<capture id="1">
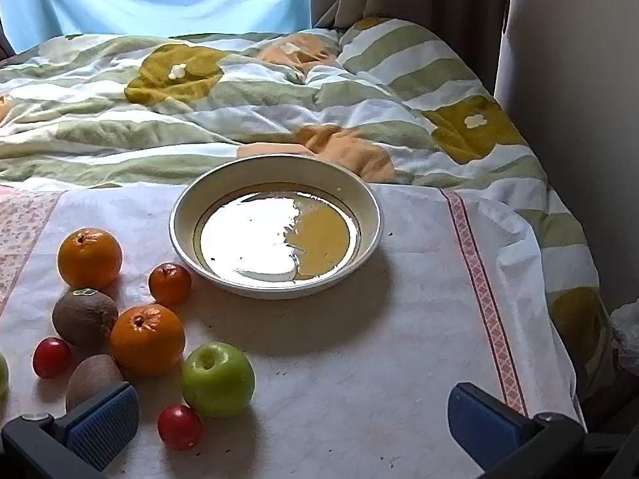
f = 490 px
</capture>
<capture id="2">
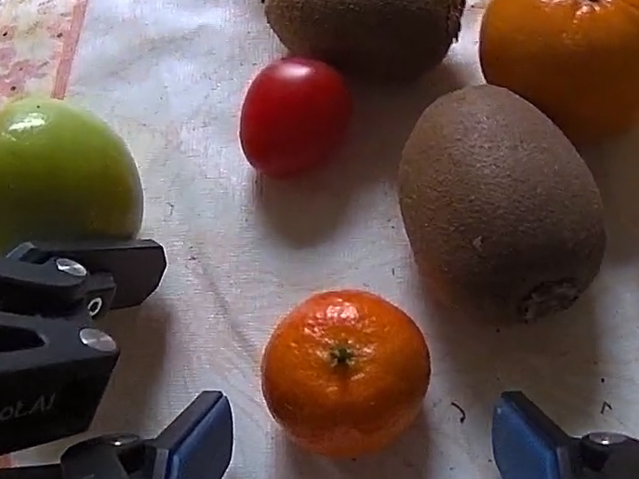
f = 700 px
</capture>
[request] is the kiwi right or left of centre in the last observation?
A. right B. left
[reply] A
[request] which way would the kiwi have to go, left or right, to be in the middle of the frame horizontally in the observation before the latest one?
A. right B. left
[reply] A
